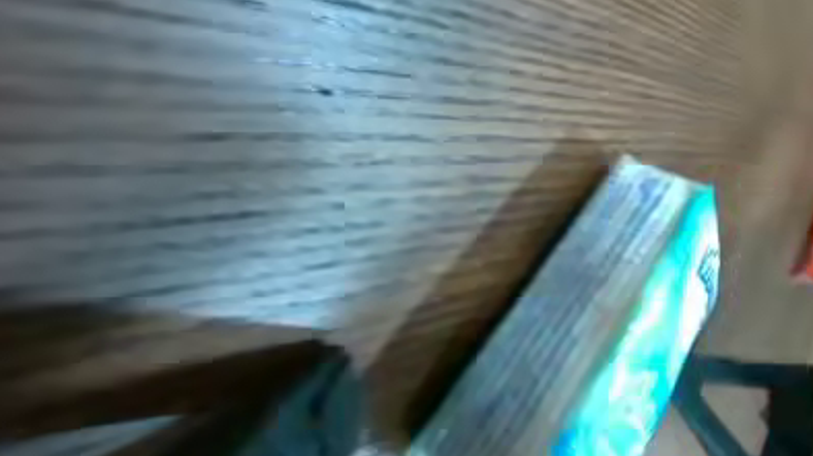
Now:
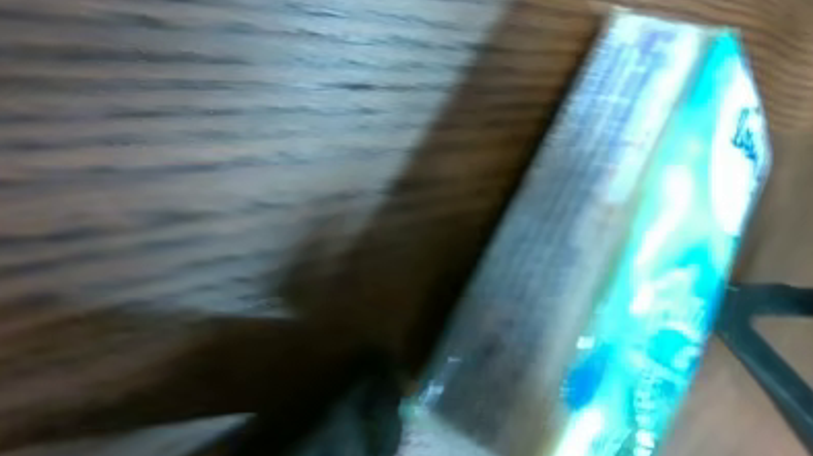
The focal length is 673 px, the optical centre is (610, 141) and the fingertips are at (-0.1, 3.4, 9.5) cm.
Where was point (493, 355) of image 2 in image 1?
[493, 416]
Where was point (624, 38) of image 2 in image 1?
[627, 178]
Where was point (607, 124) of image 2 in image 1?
[605, 243]
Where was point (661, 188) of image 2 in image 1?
[645, 299]
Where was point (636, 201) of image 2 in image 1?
[627, 307]
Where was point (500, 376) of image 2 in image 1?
[496, 434]
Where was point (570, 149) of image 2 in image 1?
[574, 258]
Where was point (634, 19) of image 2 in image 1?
[637, 166]
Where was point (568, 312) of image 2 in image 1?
[565, 385]
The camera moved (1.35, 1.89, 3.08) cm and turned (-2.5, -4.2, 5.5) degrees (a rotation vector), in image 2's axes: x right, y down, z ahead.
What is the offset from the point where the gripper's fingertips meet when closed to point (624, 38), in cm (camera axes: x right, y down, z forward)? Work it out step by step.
Same point in image 1: (627, 178)
Lens distortion: small
With the camera's turn undone = (627, 178) rotated by (2.5, 4.2, -5.5) degrees = (678, 145)
Disparity in y = 145 - 38 = 107 px
Pixels from centre = 145 - 141 = 4 px
Depth = (focal length × move down - pixels from centre × move ahead) / disparity = (673 × 1.89 - 4 × 3.08) / 107 = (1271.97 - 12.32) / 107 = 1259.65 / 107 = 11.8 cm
Right of the camera = (x - centre x) × depth / focal length = (624 - 610) × 11.8 / 673 = 0.2 cm
Down from the camera = (y - centre y) × depth / focal length = (38 - 141) × 11.8 / 673 = -1.8 cm
From the fingertips = (right, down, depth) - fingertips = (0.2, -1.8, 11.8) - (-0.1, 3.4, 9.5) = (0.3, -5.2, 2.3) cm
Is that point where the fingertips would close? no
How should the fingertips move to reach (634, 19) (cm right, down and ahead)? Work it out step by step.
Same point in image 1: (637, 166)
Lens distortion: small
With the camera's turn undone = (637, 166) rotated by (2.5, 4.2, -5.5) degrees = (687, 132)
Disparity in y = 132 - 19 = 113 px
Pixels from centre = 132 - 141 = -9 px
Depth = (focal length × move down - pixels from centre × move ahead) / disparity = (673 × 1.89 - (-9) × 3.08) / 113 = (1271.97 - (-27.72)) / 113 = 1299.69 / 113 = 11.5 cm
Right of the camera = (x - centre x) × depth / focal length = (634 - 610) × 11.5 / 673 = 0.4 cm
Down from the camera = (y - centre y) × depth / focal length = (19 - 141) × 11.5 / 673 = -2.1 cm
From the fingertips = (right, down, depth) - fingertips = (0.4, -2.1, 11.5) - (-0.1, 3.4, 9.5) = (0.5, -5.5, 2.0) cm
Is that point where the fingertips would close? no
